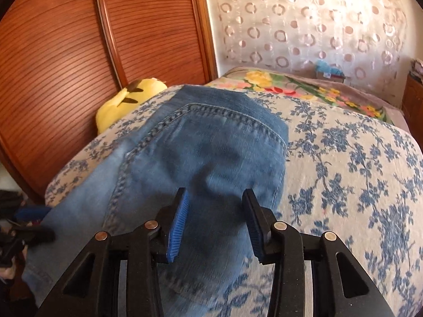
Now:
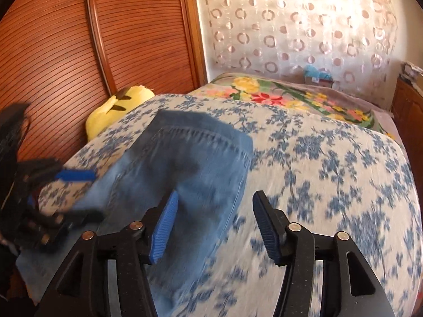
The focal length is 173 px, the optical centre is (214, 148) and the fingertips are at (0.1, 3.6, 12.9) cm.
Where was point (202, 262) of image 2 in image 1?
[241, 261]
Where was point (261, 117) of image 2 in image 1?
[285, 108]
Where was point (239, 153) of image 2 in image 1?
[277, 141]
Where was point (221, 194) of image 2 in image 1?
[260, 185]
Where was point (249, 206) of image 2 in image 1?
[285, 199]
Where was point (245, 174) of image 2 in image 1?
[284, 164]
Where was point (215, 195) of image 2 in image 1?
[254, 187]
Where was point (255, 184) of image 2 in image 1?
[288, 176]
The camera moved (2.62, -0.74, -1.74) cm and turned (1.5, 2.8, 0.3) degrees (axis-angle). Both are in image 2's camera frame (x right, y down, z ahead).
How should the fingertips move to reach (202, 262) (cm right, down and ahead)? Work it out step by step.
In image 1: (241, 261)
Lens distortion: too large to triangulate
Estimated depth ≈ 11.6 cm
Right of the camera ≈ -0.9 cm
Down from the camera ≈ 9.1 cm
Offset = (right, down, depth) - fingertips = (-0.9, 9.1, 11.6) - (0.1, 3.6, 12.9) = (-1.0, 5.5, -1.3) cm
Between the fingers? no
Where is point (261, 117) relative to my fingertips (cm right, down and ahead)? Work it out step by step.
In image 1: (285, 108)
Lens distortion: too large to triangulate
Estimated depth ≈ 32.9 cm
Right of the camera ≈ 9.3 cm
Down from the camera ≈ -6.2 cm
Offset = (right, down, depth) - fingertips = (9.3, -6.2, 32.9) - (0.1, 3.6, 12.9) = (9.2, -9.8, 20.0) cm
Between the fingers? no
